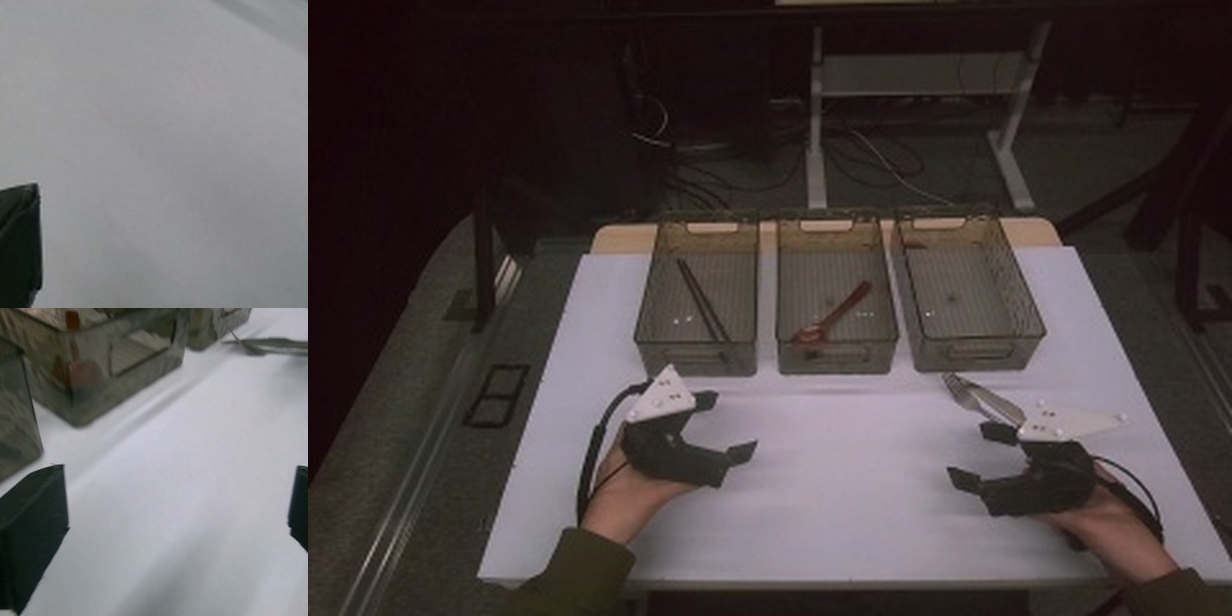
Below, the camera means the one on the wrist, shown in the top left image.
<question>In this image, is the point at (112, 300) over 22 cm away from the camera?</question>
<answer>no</answer>
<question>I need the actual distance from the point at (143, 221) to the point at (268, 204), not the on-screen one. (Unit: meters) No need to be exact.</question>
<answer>about 0.04 m</answer>
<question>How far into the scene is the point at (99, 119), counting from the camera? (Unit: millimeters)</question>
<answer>about 184 mm</answer>
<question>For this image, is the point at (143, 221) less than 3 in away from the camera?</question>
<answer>no</answer>
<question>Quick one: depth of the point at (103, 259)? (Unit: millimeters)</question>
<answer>about 146 mm</answer>
